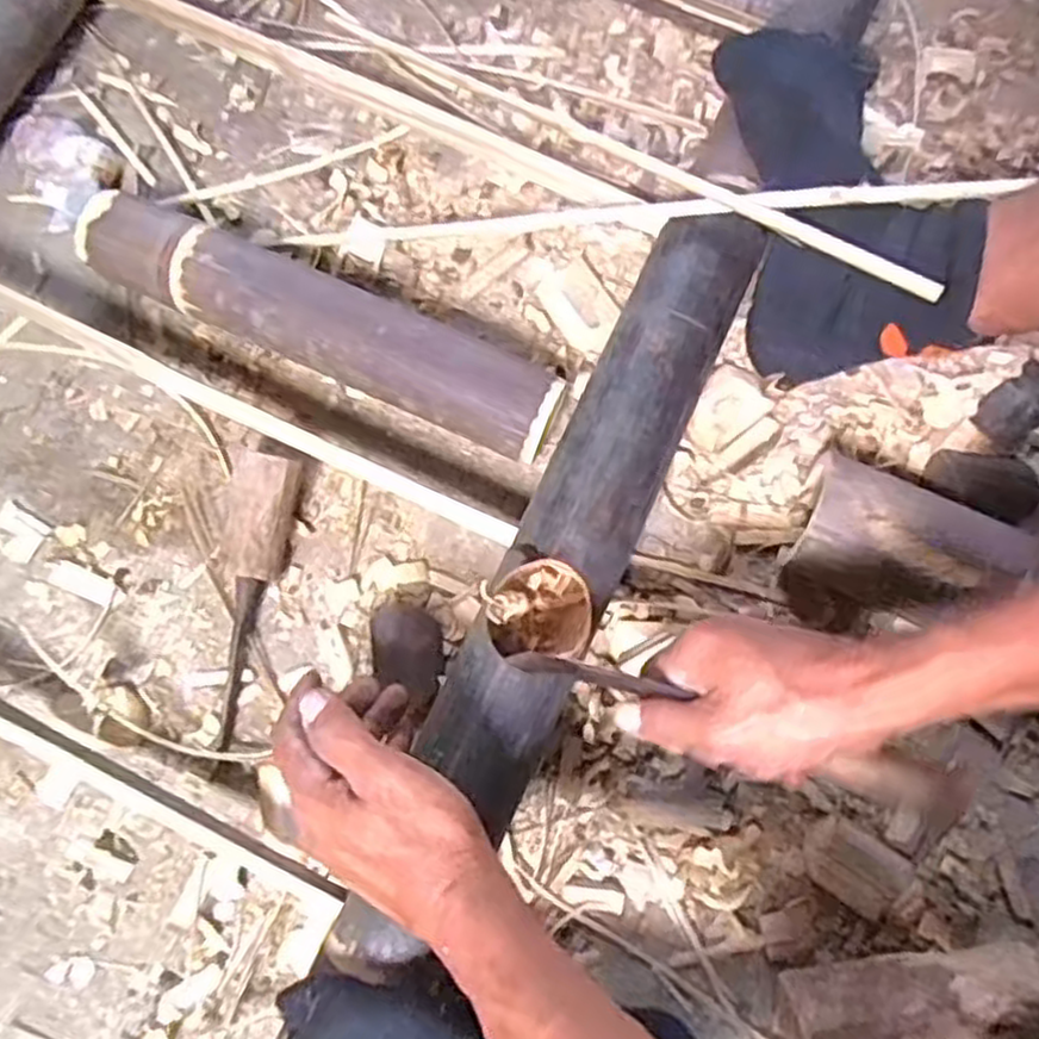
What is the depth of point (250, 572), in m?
0.54
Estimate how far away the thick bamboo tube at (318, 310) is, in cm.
56.9
